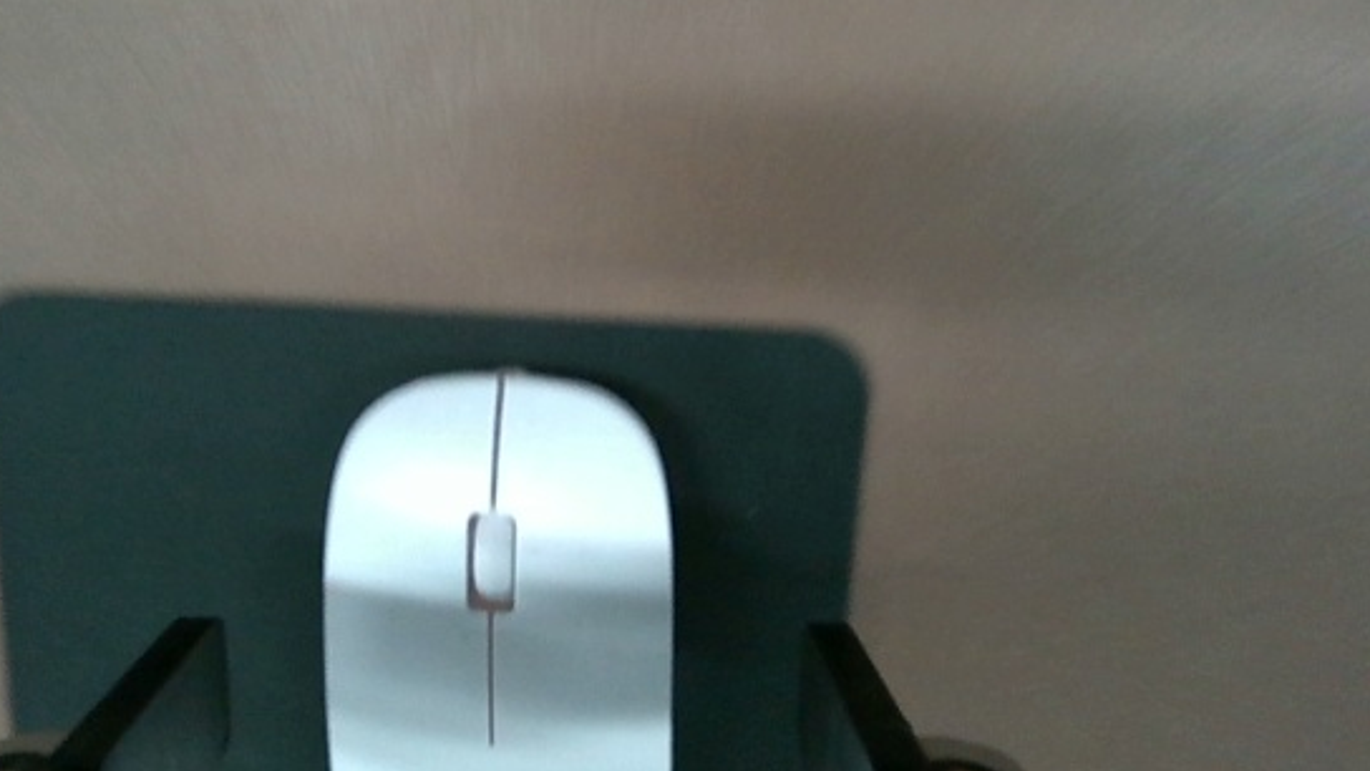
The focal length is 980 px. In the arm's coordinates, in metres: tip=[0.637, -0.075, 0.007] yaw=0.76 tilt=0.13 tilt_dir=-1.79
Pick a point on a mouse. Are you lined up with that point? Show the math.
Mouse: pixel (494, 638)
Going straight down, the gripper lands at: (513, 677)
Offset right in the image ≈ -0.002 m
Offset up in the image ≈ 0.011 m
Image right, in the arm's axes = (cos(yaw), sin(yaw)) = (cos(0.76), sin(0.76)) = (0.725, 0.689)
Image up, in the arm's axes = (-sin(yaw), cos(yaw)) = (-0.689, 0.725)
Move = offset right · image right + offset up · image up = -0.002 · (0.725, 0.689) + 0.011 · (-0.689, 0.725) = (-0.009, 0.007) m
Target = tip + move = (0.637, -0.075) + (-0.009, 0.007) = (0.628, -0.068) m
Distance to move = √((-0.009)² + 0.007²) = 0.011 m
Lined up (within 0.02 m)? 0.011 < 0.02, so yes
